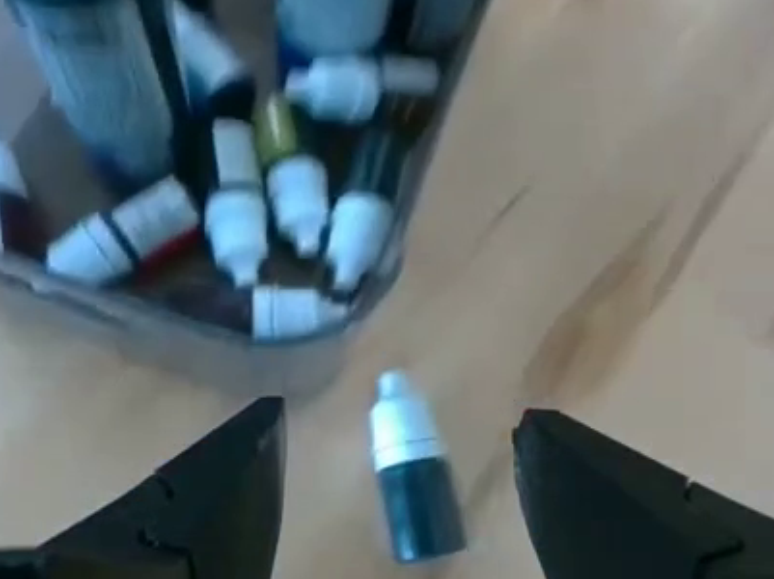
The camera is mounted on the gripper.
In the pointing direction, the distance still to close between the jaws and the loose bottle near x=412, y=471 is 4.2 centimetres.
